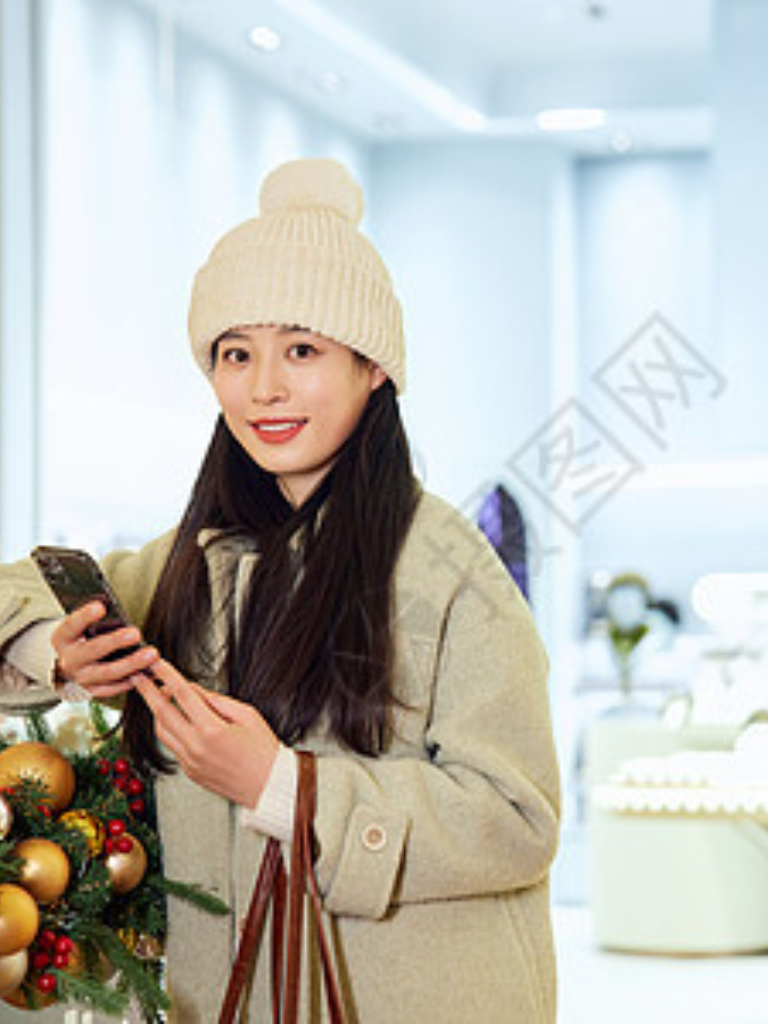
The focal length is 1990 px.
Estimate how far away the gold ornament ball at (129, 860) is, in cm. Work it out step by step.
Opposite edges: (126, 833), (126, 893)
Actual span: about 4.5 cm
Span in the image = 893 - 833 = 60 px
Distance from the camera = focal length * actual span / span in the image = 1990 * 4.5 / 60 = 149.2 cm
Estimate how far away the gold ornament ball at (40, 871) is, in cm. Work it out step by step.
Opposite edges: (43, 838), (43, 904)
Actual span: about 4.6 cm
Span in the image = 904 - 838 = 66 px
Distance from the camera = focal length * actual span / span in the image = 1990 * 4.6 / 66 = 138.7 cm
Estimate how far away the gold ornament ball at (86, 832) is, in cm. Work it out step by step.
Opposite edges: (63, 813), (101, 853)
Actual span: about 4.1 cm
Span in the image = sqrt((101 - 63)^2 + (853 - 813)^2) = 55 px
Distance from the camera = focal length * actual span / span in the image = 1990 * 4.1 / 55 = 148.3 cm
